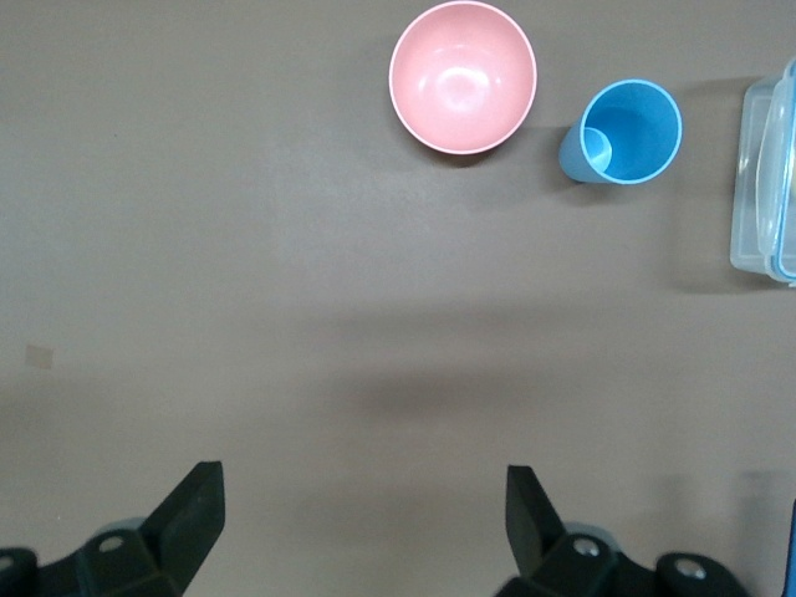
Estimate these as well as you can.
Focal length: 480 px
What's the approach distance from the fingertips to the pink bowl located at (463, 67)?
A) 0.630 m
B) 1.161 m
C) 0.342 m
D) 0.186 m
C
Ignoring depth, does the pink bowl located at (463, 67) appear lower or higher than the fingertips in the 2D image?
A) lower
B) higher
B
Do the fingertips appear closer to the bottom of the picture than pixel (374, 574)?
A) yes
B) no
B
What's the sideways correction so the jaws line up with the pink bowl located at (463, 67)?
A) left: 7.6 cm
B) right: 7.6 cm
B
